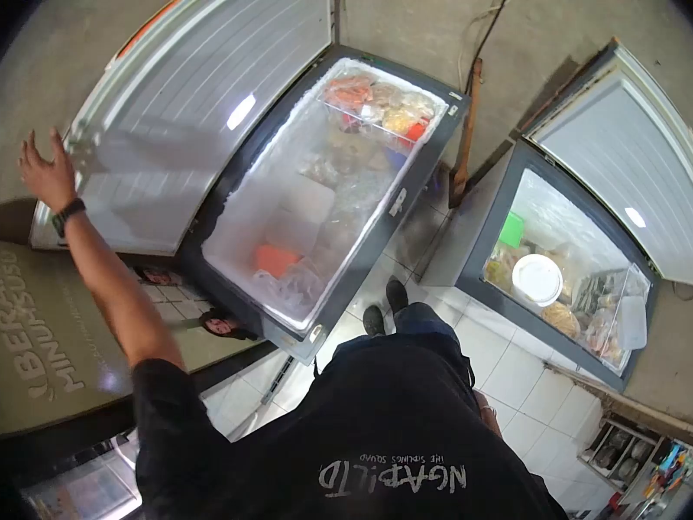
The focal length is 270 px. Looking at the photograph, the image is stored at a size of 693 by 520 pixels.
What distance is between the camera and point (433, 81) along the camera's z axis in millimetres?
797

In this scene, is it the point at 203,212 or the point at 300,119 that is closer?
the point at 203,212

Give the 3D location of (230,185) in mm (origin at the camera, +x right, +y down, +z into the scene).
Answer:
(-399, -255, 828)

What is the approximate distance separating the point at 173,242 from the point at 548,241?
5.289 feet

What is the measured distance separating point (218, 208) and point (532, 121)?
1102 mm

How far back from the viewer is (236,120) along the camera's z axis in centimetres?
68.3

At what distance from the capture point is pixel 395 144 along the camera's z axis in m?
0.913

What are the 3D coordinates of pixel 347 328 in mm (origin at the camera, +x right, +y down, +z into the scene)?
(2, 359, 1365)

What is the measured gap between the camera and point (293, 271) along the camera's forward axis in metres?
1.067

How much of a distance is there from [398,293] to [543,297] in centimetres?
77.4

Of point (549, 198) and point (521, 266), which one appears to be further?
point (521, 266)

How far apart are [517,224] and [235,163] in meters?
1.169

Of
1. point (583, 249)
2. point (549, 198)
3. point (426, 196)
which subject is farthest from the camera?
point (426, 196)

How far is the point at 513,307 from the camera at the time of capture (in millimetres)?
702

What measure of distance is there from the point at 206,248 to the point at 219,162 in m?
0.297

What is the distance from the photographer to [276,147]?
0.880 meters

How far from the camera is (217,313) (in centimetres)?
79.0

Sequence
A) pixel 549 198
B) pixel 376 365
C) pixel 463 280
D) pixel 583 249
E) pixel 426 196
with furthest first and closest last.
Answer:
pixel 426 196 → pixel 583 249 → pixel 549 198 → pixel 463 280 → pixel 376 365

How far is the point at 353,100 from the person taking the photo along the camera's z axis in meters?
0.835

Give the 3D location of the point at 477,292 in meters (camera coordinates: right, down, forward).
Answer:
(0.389, 0.097, 0.724)

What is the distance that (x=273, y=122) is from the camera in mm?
822

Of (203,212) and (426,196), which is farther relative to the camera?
(426,196)

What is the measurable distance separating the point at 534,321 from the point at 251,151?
1.096 metres
